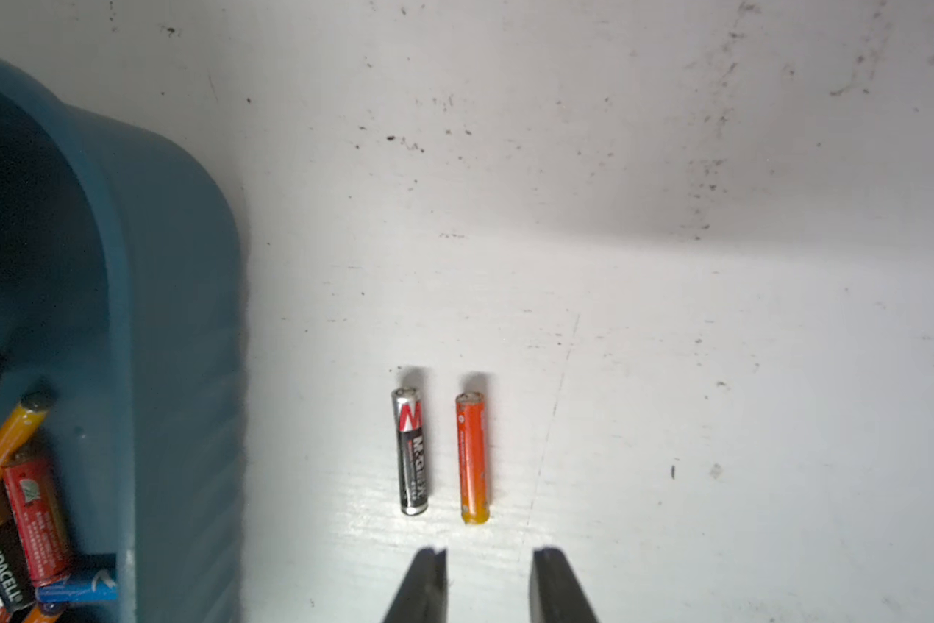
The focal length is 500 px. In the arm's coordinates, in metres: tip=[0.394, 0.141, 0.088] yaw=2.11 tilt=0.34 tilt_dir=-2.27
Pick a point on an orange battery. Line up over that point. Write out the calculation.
Orange battery: at (468, 402)
Where the gripper would land: (505, 415)
Gap right in the picture ≈ -0.011 m
Gap up in the picture ≈ 0.007 m
Picture right, in the arm's axes = (cos(yaw), sin(yaw)) = (cos(2.11), sin(2.11)) = (-0.513, 0.858)
Picture up, in the arm's axes = (-sin(yaw), cos(yaw)) = (-0.858, -0.513)
Move = gap right × picture right + gap up × picture up = -0.011 × (-0.513, 0.858) + 0.007 × (-0.858, -0.513) = (0.000, -0.013) m
Goal = tip + move = (0.394, 0.141) + (0.000, -0.013) = (0.394, 0.128) m
Distance to move = √(0.000² + (-0.013)²) = 0.013 m
Lined up before moving (within 0.02 m)? 0.013 < 0.02, so yes
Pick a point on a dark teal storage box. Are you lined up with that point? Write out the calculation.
Dark teal storage box: at (139, 212)
Where the gripper would land: (505, 415)
Gap right in the picture ≈ -0.089 m
Gap up in the picture ≈ 0.065 m
Picture right, in the arm's axes = (cos(yaw), sin(yaw)) = (cos(2.11), sin(2.11)) = (-0.513, 0.858)
Picture up, in the arm's axes = (-sin(yaw), cos(yaw)) = (-0.858, -0.513)
Move = gap right × picture right + gap up × picture up = -0.089 × (-0.513, 0.858) + 0.065 × (-0.858, -0.513) = (-0.010, -0.110) m
Goal = tip + move = (0.394, 0.141) + (-0.010, -0.110) = (0.384, 0.031) m
Distance to move = √((-0.010)² + (-0.110)²) = 0.110 m
Lined up (within 0.02 m)? 0.110 ≥ 0.02, so no
